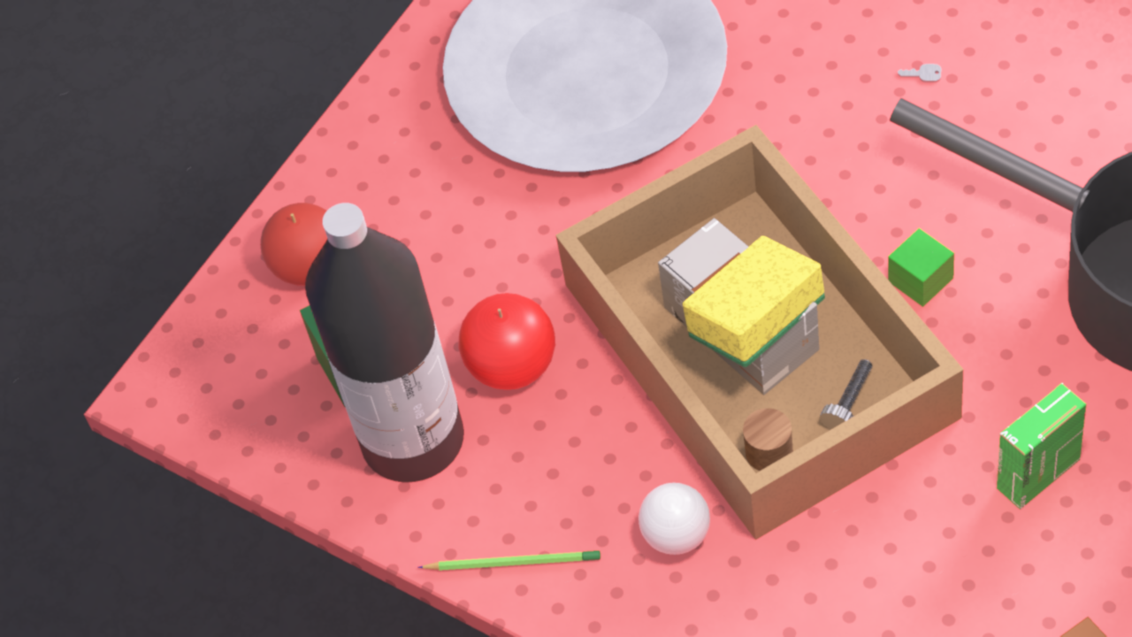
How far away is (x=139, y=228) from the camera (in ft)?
10.50

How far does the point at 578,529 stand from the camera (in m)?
2.02

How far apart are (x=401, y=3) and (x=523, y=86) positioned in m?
1.12

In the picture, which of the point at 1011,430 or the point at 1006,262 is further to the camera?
the point at 1006,262

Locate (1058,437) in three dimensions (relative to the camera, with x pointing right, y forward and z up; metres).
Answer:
(0.381, 1.939, -0.092)

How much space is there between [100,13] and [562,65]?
1.30 metres

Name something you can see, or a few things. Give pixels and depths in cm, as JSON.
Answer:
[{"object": "plate", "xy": [583, 77], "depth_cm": 227.5}, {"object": "cylinder", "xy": [767, 437], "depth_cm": 200.3}]

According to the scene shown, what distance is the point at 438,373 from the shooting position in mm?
1977

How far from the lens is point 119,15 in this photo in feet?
11.17

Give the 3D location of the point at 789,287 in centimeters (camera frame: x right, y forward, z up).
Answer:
(17.8, 200.0, 2.4)

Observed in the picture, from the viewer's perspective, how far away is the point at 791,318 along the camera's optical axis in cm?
201.5

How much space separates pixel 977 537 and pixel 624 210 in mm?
401

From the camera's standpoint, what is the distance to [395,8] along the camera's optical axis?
3.36 metres

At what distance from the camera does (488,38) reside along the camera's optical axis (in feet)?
7.55

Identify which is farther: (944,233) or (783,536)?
(944,233)

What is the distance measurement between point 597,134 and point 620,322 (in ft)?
0.84

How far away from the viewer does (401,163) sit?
2249 mm

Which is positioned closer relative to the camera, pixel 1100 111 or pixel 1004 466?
pixel 1004 466
